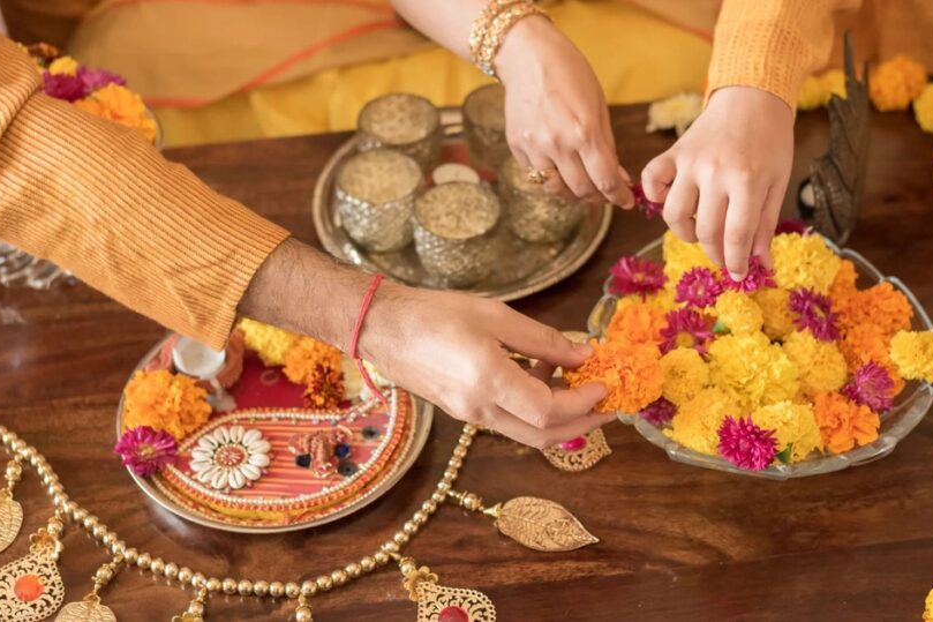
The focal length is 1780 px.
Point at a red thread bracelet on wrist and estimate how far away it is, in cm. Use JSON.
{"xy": [358, 336], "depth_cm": 114.2}
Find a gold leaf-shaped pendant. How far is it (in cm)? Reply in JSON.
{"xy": [542, 525], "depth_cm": 115.9}
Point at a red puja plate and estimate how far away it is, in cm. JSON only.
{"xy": [280, 444], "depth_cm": 121.2}
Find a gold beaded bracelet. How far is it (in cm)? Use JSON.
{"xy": [497, 28], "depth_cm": 132.5}
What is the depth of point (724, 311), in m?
1.188
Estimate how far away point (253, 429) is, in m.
1.219
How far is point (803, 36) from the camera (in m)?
1.308
